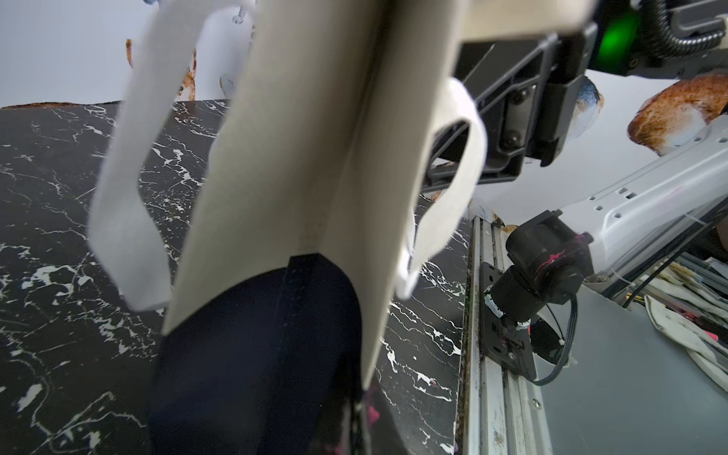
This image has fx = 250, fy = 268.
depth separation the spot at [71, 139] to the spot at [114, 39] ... 9.3 cm
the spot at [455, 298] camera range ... 39.3 cm
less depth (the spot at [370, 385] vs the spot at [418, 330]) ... The spot at [370, 385]
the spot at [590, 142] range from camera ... 51.2 cm
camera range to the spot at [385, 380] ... 26.0 cm
